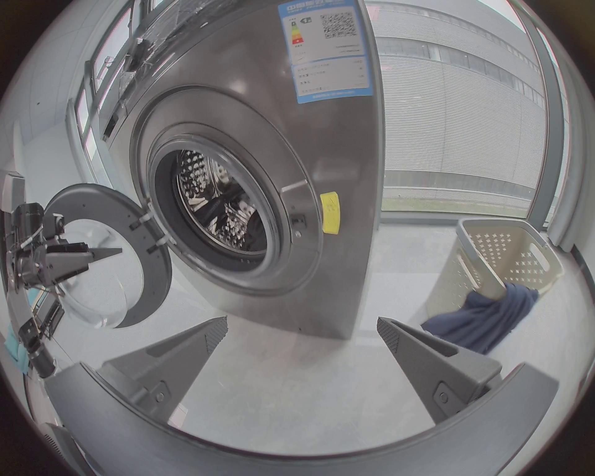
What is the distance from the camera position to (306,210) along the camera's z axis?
0.202 metres

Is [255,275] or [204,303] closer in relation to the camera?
[255,275]

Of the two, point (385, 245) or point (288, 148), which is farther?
point (385, 245)

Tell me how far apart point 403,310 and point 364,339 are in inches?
7.48

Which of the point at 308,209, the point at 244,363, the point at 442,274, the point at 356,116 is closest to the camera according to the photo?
the point at 356,116

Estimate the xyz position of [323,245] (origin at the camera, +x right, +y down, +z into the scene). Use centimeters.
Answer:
(3.7, 1.0, 22.6)

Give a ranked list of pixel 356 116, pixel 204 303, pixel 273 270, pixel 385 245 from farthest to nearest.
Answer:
pixel 385 245 > pixel 204 303 > pixel 273 270 > pixel 356 116

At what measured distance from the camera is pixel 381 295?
22.65 inches

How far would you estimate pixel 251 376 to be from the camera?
0.417 metres

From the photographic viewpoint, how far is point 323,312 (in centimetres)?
35.6

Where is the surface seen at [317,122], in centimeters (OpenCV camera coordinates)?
(1.9, -10.8, 13.1)

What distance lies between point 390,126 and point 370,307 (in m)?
0.875

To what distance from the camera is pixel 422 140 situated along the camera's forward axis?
2.126 ft

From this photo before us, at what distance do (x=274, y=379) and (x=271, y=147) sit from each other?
606 mm

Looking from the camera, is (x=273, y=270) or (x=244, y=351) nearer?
(x=273, y=270)

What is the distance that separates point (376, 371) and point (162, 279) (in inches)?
27.31

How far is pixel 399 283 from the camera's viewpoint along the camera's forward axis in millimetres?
599

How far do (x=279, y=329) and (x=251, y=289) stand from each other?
256mm

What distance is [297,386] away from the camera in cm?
38.2

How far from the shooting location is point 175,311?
2.165ft

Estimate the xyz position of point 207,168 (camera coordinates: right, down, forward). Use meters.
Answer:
(-0.349, -0.270, 0.543)

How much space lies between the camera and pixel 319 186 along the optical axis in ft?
0.568

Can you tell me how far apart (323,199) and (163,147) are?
26.8 cm
